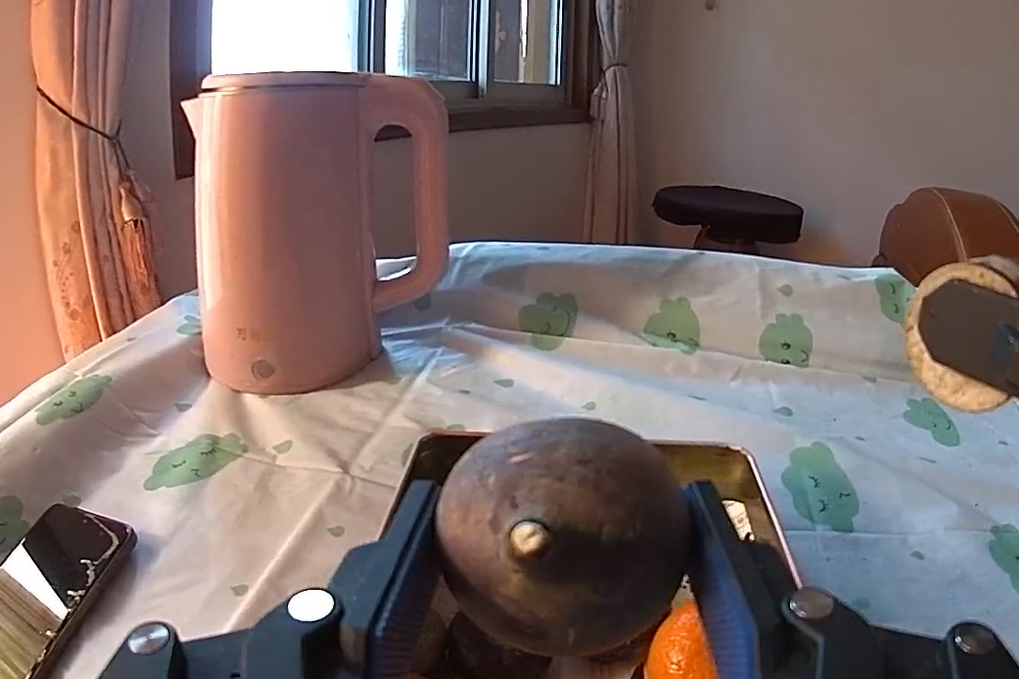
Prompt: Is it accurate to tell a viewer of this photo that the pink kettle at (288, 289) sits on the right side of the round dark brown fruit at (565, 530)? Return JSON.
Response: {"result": "no"}

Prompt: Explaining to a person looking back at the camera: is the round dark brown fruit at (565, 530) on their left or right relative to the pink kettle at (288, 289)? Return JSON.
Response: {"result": "left"}

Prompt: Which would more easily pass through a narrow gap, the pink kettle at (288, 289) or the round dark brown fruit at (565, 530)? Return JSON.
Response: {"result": "the round dark brown fruit"}

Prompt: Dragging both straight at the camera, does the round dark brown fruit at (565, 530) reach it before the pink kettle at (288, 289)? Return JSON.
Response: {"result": "yes"}

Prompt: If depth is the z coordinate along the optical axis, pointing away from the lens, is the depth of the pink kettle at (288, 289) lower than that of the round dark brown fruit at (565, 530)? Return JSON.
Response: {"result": "no"}

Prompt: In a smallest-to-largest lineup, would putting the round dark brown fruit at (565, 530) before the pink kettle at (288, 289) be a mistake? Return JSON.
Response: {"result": "no"}

